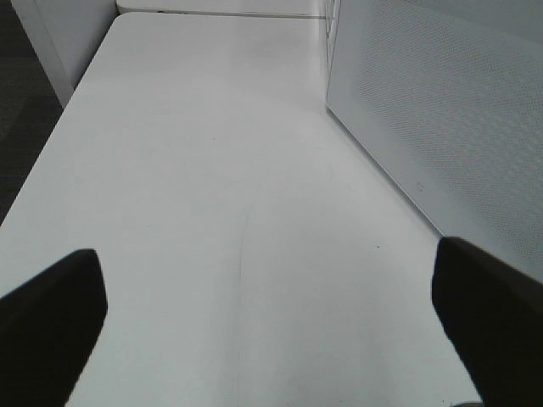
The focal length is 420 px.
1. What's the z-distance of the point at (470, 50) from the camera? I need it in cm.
Approximately 30.4 centimeters.
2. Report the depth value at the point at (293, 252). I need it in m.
That's 0.409 meters.
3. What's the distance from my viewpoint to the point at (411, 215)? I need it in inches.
17.2 inches from the camera.
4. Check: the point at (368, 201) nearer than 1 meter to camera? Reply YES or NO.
YES
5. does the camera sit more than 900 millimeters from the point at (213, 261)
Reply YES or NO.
NO
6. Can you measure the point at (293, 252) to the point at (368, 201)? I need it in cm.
It's about 10.3 centimeters.
